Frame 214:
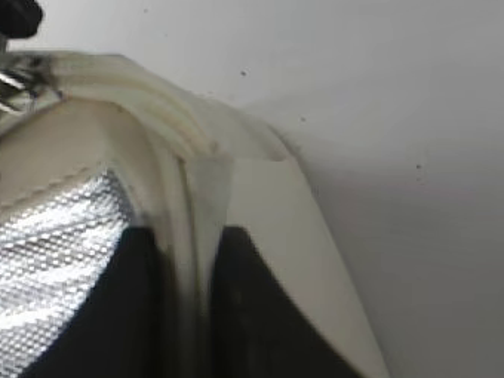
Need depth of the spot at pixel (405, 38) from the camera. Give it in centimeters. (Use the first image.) 23
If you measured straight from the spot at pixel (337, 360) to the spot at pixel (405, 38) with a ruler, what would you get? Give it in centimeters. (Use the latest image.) 16
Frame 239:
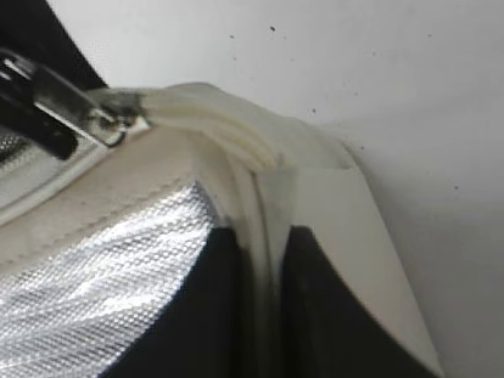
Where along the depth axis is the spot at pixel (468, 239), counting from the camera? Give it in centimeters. 22
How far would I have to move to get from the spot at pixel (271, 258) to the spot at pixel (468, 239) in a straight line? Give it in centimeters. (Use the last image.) 13
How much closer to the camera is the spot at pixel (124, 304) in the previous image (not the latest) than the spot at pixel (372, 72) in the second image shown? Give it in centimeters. 14
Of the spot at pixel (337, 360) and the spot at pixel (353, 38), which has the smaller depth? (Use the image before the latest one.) spot at pixel (337, 360)
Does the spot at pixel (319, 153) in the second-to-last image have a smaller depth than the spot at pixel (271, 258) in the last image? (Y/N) N.
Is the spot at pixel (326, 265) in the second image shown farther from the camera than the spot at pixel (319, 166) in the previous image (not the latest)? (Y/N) N.
